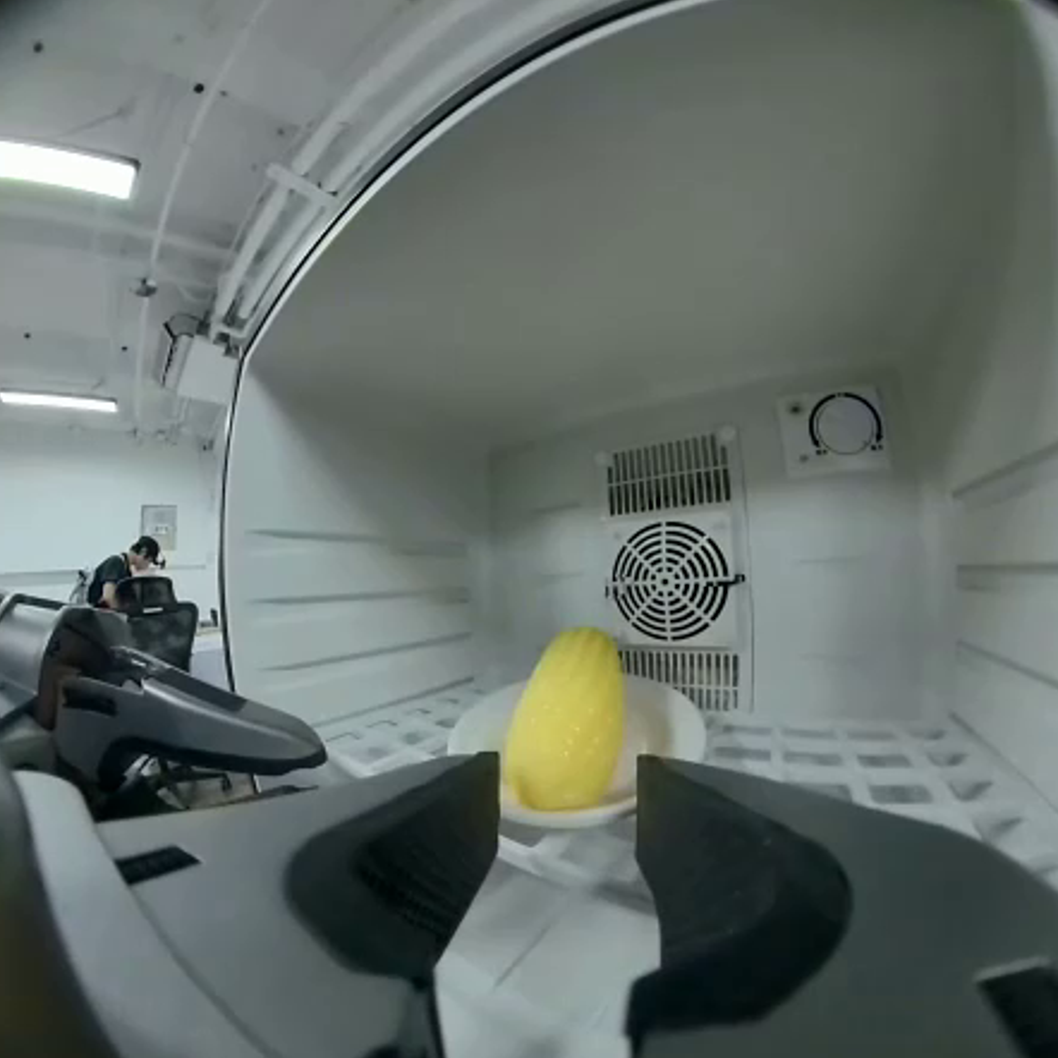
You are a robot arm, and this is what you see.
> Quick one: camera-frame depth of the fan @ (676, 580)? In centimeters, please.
23 centimeters.
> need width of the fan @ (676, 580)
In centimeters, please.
8 centimeters.
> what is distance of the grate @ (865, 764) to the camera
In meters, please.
0.13 meters.
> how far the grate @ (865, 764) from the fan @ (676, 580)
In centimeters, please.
15 centimeters.
